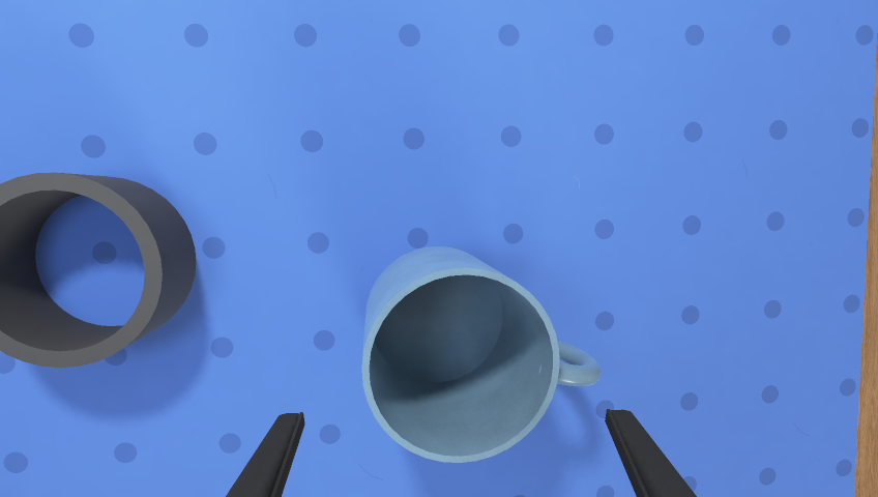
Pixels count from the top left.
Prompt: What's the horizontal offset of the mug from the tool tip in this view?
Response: right: 10 mm

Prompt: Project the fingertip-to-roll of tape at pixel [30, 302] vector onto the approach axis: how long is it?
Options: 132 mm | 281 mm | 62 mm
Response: 132 mm

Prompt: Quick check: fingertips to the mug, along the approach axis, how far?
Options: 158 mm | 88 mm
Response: 158 mm

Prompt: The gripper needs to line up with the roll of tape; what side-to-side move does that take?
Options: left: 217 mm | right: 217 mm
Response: left: 217 mm

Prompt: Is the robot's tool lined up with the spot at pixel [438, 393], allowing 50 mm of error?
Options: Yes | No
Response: No

